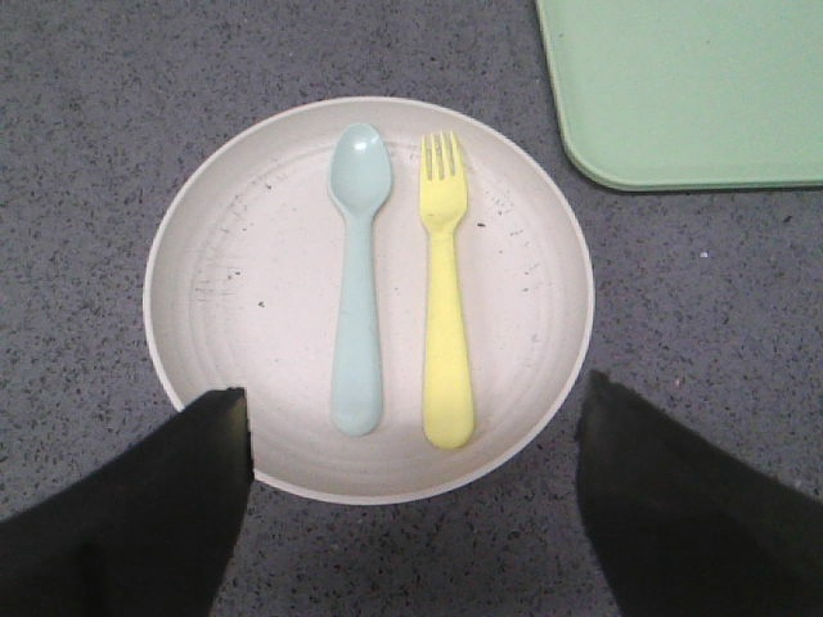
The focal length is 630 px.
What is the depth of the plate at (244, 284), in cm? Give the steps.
Actual span: about 19.5 cm
Edge pixels: (209, 159), (533, 438)
Span in the image = sqrt((533 - 209)^2 + (438 - 159)^2) = 428 px
Depth = focal length * actual span / span in the image = 630 * 19.5 / 428 = 28.7 cm
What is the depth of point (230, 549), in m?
0.10
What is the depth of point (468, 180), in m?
0.33
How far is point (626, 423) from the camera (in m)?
0.10
